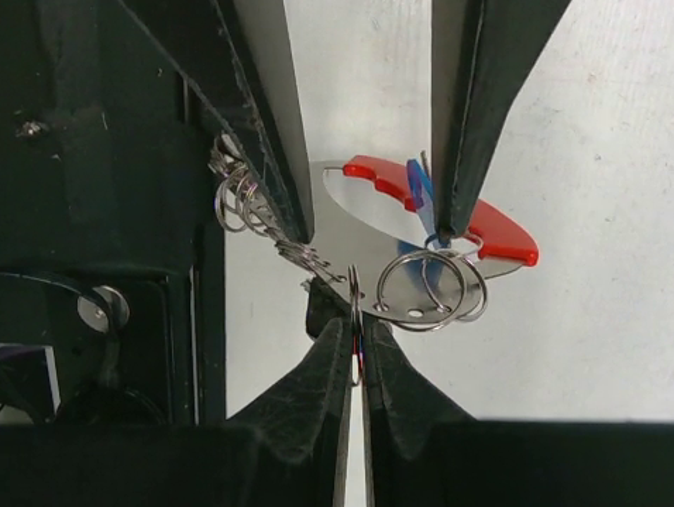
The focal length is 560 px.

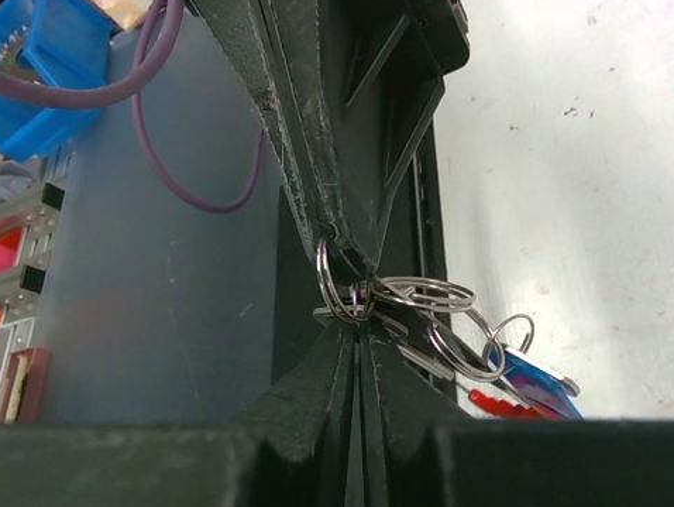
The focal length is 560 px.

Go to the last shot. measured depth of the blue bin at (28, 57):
0.702 m
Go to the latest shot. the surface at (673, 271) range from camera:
0.324 m
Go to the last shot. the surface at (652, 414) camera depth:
0.302 m
